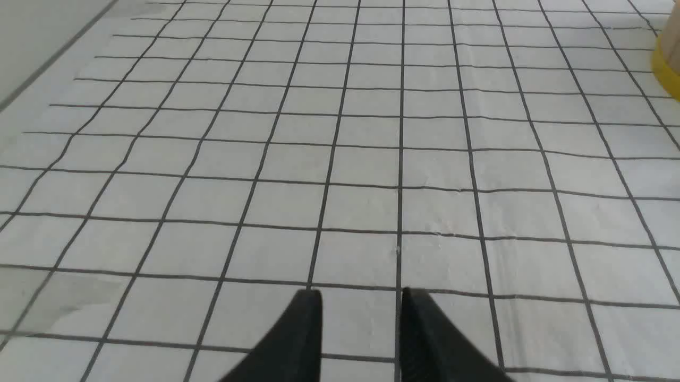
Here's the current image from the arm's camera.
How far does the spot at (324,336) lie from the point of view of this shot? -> Close to 23.8 centimetres.
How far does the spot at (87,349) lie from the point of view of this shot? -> Close to 23.6 centimetres.
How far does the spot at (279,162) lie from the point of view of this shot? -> Close to 33.5 centimetres.
